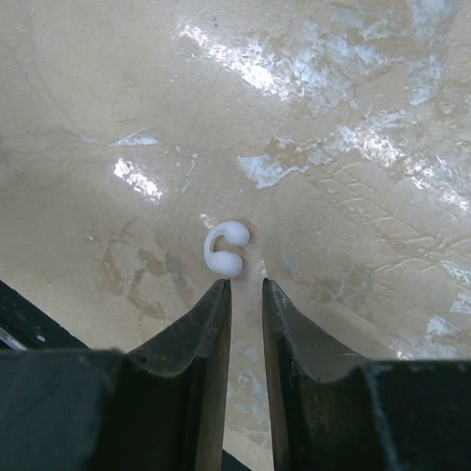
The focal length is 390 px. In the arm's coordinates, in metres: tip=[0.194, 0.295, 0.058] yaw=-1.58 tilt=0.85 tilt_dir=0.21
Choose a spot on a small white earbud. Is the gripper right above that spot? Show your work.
Small white earbud: at (227, 264)
Spot straight below the gripper: (269, 271)
Error right in the image: about -0.022 m
Error up in the image: about 0.004 m
Image right, in the arm's axes = (cos(yaw), sin(yaw)) = (cos(-1.58), sin(-1.58)) = (-0.009, -1.000)
Image up, in the arm's axes = (-sin(yaw), cos(yaw)) = (1.000, -0.009)
Move = error right * image right + error up * image up = -0.022 * (-0.009, -1.000) + 0.004 * (1.000, -0.009) = (0.004, 0.022) m
Goal = tip + move = (0.194, 0.295) + (0.004, 0.022) = (0.198, 0.317) m
Length of the move = sqrt(0.004^2 + 0.022^2) = 0.022 m
Lined up (within 0.02 m)? 0.022 >= 0.02, so no
